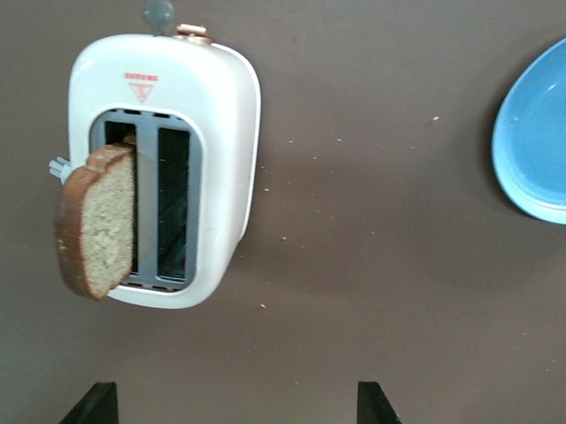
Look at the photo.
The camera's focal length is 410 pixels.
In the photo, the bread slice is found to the left of the gripper.
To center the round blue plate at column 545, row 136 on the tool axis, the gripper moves 0.30 m to the right and 0.14 m up.
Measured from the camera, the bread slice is 0.28 m away.
